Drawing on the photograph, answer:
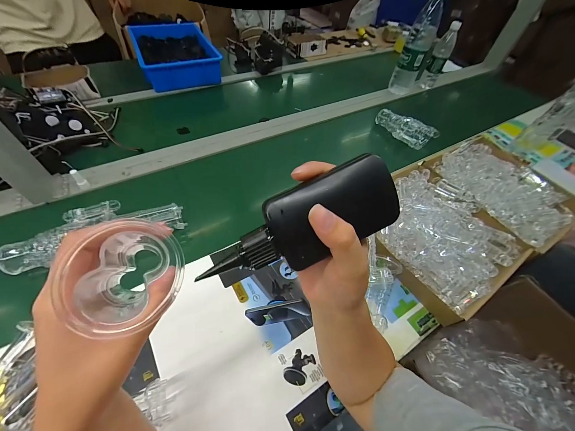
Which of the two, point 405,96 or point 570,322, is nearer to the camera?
point 570,322

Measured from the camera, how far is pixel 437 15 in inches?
32.50

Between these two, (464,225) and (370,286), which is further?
(464,225)

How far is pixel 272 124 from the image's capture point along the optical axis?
0.81 metres

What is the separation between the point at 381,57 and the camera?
137.5 cm

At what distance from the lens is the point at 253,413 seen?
0.35 m

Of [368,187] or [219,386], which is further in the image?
[219,386]

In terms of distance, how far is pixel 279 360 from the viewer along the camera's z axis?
0.39 m

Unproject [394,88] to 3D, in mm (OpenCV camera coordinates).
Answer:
(455, -540, 1030)

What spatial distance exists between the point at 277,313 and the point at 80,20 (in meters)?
1.56

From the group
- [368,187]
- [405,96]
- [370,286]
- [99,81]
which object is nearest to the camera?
[368,187]

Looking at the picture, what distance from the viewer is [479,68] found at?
4.120 ft

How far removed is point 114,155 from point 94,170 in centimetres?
10.7

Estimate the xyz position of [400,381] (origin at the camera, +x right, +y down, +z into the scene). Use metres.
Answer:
(0.137, 0.201, 0.293)

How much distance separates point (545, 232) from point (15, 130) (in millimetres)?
1247

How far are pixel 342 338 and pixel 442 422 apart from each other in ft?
0.41

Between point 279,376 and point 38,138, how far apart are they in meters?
0.79

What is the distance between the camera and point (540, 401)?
1.679 feet

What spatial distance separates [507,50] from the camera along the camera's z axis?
1.29 m

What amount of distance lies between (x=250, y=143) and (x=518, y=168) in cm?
79.0

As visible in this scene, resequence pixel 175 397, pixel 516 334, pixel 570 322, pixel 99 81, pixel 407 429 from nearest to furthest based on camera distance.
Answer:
pixel 407 429
pixel 175 397
pixel 570 322
pixel 516 334
pixel 99 81

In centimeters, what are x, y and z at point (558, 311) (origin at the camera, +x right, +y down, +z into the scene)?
(64.0, 22.7, 57.0)

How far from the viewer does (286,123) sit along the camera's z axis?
812mm
